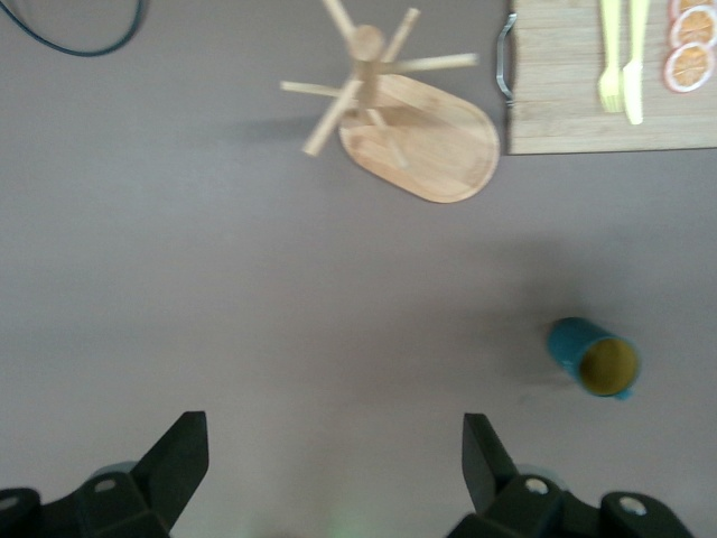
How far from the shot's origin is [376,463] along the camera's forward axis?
679 mm

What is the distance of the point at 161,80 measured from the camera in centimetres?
58.5

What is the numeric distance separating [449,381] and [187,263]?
0.42 meters

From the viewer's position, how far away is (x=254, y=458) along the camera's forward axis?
0.68m

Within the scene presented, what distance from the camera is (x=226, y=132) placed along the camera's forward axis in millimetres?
596

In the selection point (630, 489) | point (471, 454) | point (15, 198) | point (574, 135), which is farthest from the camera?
point (630, 489)

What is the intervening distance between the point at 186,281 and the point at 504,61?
1.761 feet

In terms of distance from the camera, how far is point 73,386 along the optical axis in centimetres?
66.5

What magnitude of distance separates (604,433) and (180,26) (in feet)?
2.78

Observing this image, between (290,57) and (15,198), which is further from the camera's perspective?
(15,198)

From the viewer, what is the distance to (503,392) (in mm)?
655

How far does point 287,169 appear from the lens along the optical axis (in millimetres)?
604

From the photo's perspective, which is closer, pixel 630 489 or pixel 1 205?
pixel 1 205

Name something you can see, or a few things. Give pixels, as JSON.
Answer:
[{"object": "rack", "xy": [381, 102]}, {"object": "cup", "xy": [594, 356]}]

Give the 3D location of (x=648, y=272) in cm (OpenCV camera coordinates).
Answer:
(41.1, -0.1, 61.9)

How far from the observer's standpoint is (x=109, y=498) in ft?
0.33

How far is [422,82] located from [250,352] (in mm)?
455

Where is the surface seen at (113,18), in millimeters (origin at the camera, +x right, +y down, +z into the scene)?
(-330, -339, 572)
